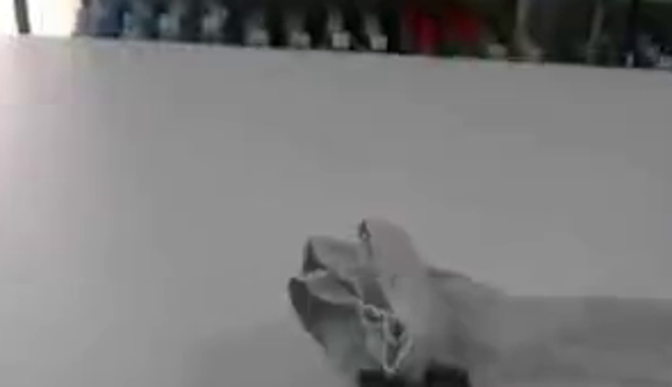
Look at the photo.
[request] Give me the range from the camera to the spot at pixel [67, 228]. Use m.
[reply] 0.332
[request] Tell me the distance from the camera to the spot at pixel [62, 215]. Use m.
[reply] 0.341
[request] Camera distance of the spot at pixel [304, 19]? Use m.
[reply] 1.447
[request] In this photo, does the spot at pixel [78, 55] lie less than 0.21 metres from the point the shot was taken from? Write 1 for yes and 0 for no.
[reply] 0
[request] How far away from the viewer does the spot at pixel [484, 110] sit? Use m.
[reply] 0.495
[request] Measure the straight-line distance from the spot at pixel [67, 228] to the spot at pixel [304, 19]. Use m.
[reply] 1.170
